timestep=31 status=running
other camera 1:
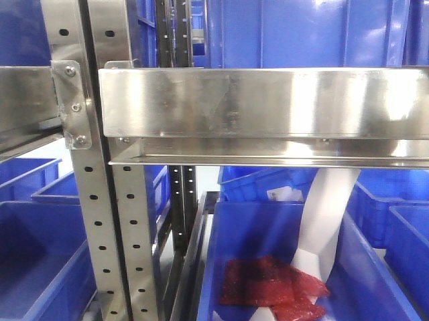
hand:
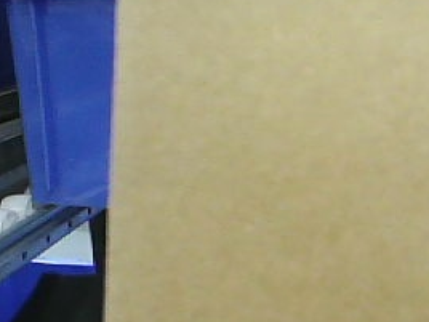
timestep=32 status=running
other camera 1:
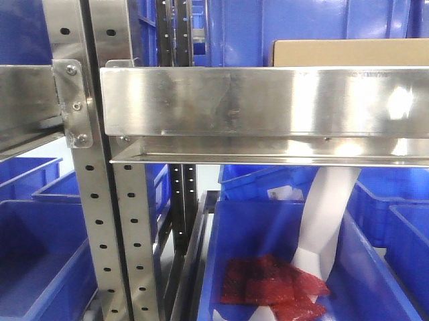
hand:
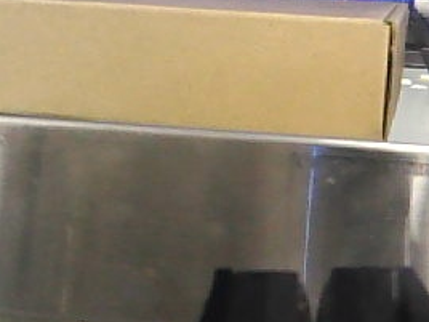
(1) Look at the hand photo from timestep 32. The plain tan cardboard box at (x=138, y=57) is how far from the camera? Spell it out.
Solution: thirty-four centimetres
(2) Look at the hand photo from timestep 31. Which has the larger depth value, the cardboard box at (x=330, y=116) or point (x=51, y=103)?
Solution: point (x=51, y=103)
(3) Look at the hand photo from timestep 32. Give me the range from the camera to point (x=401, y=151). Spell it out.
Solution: twenty-four centimetres
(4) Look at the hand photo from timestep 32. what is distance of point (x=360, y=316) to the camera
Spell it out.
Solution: ten centimetres
